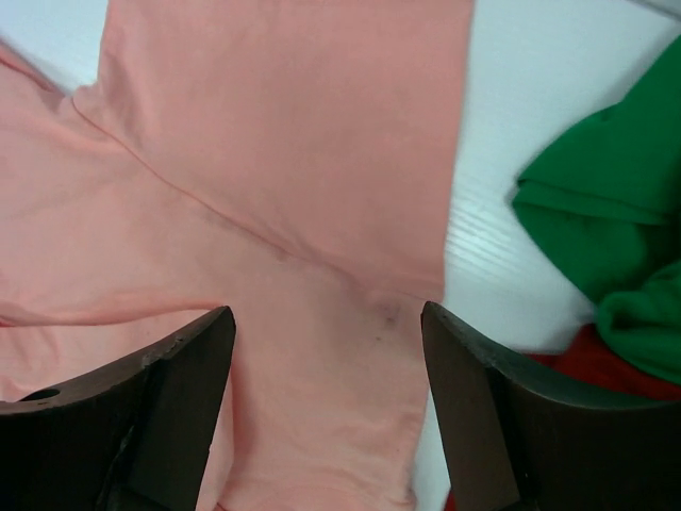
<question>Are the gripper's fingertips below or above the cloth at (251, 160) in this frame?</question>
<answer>below</answer>
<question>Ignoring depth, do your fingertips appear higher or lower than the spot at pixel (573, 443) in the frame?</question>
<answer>higher</answer>
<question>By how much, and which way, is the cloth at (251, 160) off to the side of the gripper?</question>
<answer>4.1 cm to the left</answer>
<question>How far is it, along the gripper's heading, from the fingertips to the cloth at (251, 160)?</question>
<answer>9.8 cm</answer>
